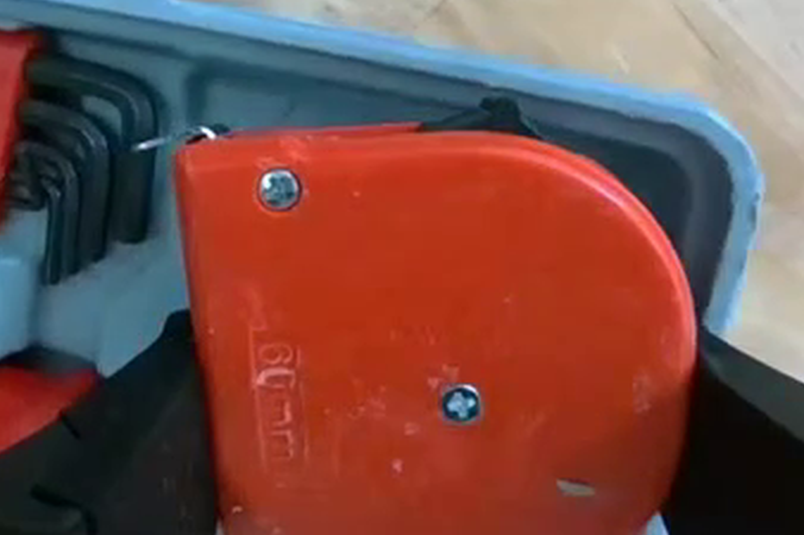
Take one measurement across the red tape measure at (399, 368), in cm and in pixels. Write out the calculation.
Real size ≈ 5.4 cm
Endpoints: (206, 378), (695, 355)
Apparent size = sqrt((695 - 206)^2 + (378 - 355)^2) = 490 px
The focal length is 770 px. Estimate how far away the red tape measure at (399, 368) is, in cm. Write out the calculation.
Distance from the camera = focal length * real size / apparent size = 770 * 5.4 / 490 = 8.5 cm
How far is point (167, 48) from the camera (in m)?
0.117
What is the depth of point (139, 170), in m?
0.124
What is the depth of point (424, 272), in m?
0.081
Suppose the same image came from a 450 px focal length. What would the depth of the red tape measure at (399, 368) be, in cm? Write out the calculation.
Distance from the camera = focal length * real size / apparent size = 450 * 5.4 / 490 = 5.0 cm
